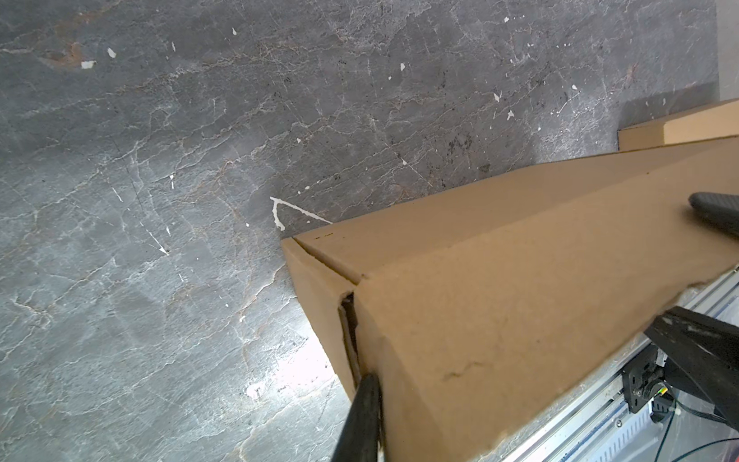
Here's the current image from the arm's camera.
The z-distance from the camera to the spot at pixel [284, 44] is 22.5 cm.
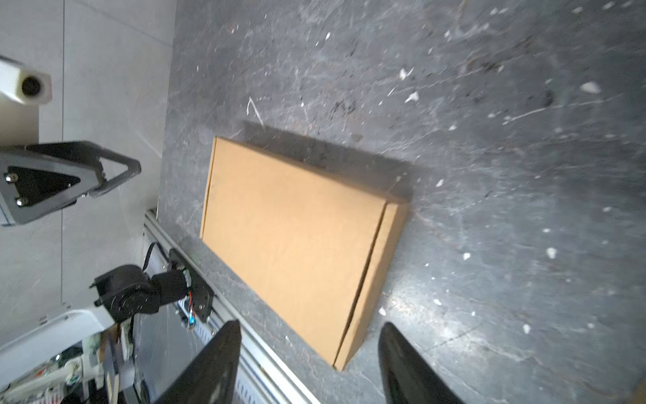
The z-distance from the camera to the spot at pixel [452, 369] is 19.9 cm.
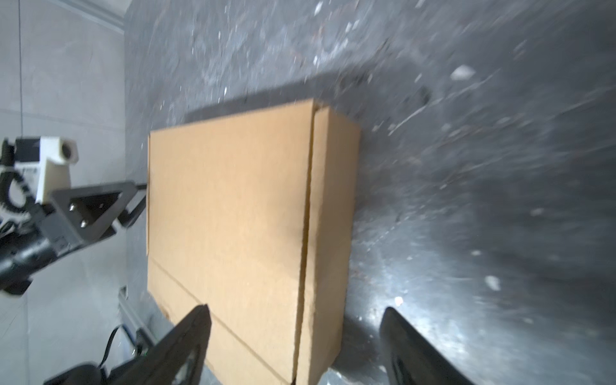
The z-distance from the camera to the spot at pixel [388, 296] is 14.4 cm.
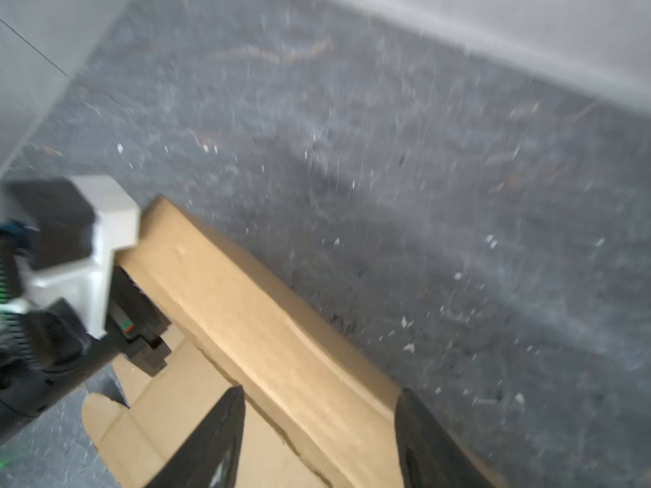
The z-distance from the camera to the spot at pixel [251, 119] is 36.9 cm.
